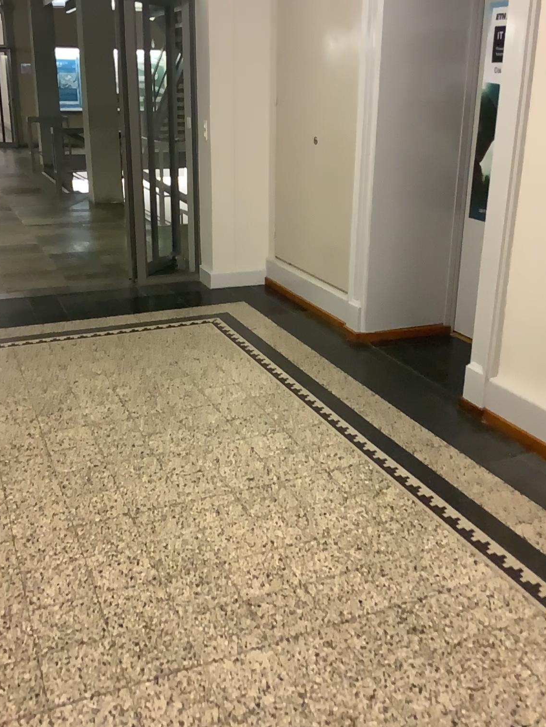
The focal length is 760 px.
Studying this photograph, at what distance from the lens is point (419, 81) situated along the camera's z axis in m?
4.18

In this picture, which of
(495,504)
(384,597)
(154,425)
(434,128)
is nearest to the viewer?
(384,597)

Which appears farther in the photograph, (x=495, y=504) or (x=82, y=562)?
(x=495, y=504)

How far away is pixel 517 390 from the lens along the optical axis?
3.36 metres

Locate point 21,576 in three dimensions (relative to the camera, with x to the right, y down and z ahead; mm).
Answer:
(-788, 666, 2421)

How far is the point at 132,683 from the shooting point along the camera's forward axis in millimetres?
2018

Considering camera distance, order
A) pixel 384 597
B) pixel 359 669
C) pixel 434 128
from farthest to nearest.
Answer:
pixel 434 128, pixel 384 597, pixel 359 669

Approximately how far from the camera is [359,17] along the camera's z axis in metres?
4.06

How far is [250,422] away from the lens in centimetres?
352

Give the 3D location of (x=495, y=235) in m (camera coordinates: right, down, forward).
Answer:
(0.98, -0.56, 3.34)

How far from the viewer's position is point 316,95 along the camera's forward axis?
15.5ft

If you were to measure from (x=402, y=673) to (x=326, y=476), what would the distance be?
1066mm

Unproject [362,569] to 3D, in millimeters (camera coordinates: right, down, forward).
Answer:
(287, 659, 2486)

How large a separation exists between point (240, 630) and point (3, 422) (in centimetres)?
175

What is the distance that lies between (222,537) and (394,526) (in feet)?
2.00

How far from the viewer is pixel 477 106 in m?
4.26

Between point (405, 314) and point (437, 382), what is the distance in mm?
790

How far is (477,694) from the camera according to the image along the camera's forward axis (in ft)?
6.57

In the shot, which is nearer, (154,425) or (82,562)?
(82,562)

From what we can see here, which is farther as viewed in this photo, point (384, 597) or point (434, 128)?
point (434, 128)

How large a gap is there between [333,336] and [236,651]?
2.68m

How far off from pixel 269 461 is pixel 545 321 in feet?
4.23

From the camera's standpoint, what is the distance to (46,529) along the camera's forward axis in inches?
105
